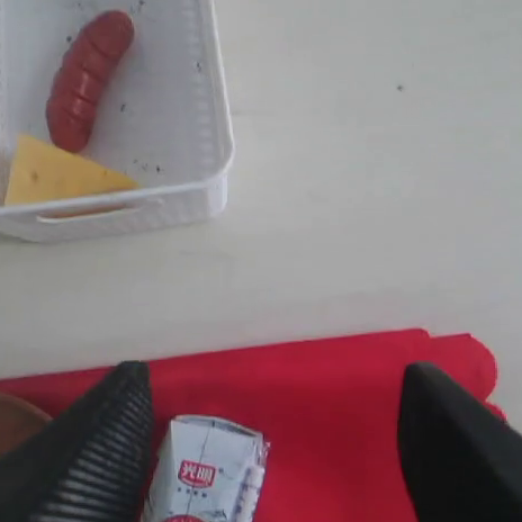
<question>Could you work out how far sideways the hand must move to line up with the red cloth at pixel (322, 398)? Report lengths in cm. Use signs: + is right.</question>
<answer>2.7</answer>
<question>How far in front of the tool tip does the red cloth sit along the gripper's axis, ignoring sideways offset? Report lengths in cm.</question>
<answer>15.2</answer>
